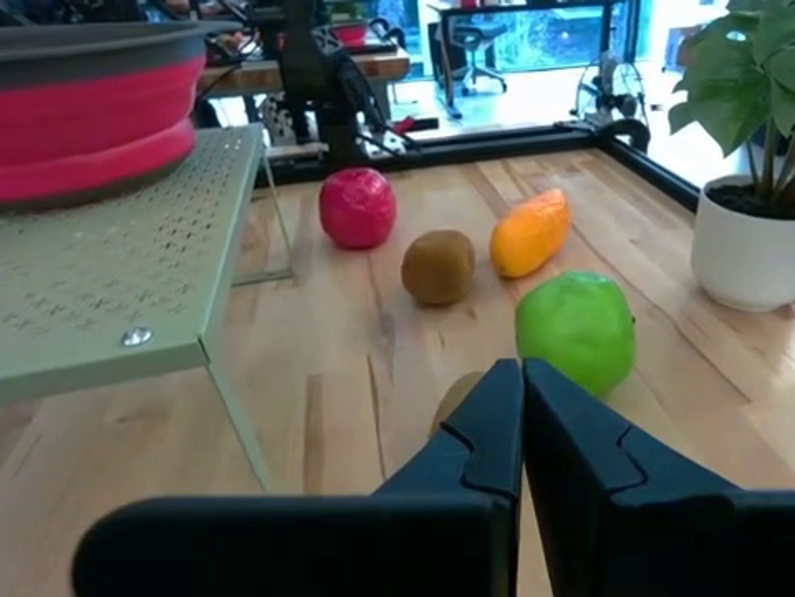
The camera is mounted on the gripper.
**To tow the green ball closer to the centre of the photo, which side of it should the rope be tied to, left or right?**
Left.

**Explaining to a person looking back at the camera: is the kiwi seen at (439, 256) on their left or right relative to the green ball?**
Right.

